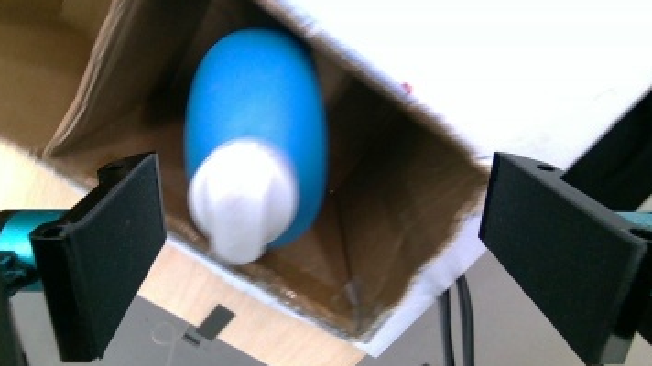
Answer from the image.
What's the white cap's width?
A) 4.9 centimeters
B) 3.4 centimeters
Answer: B
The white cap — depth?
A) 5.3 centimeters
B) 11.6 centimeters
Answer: B
